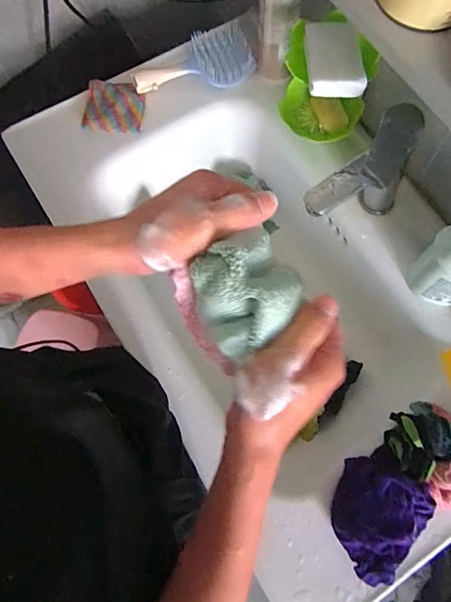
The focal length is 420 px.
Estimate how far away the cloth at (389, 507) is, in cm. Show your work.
Edges: (417, 481), (358, 578)
True size across the view ≈ 12.6 cm
Size in pixels = √((417 - 358)² + (578 - 481)²) = 114 px
Depth = focal length · true size / size in pixels = 420 · 12.6 / 114 = 46.4 cm
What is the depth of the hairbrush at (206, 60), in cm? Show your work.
Edges: (133, 83), (252, 49)
True size across the view ≈ 19.4 cm
Size in pixels = √((252 - 133)² + (83 - 49)²) = 124 px
Depth = focal length · true size / size in pixels = 420 · 19.4 / 124 = 65.7 cm
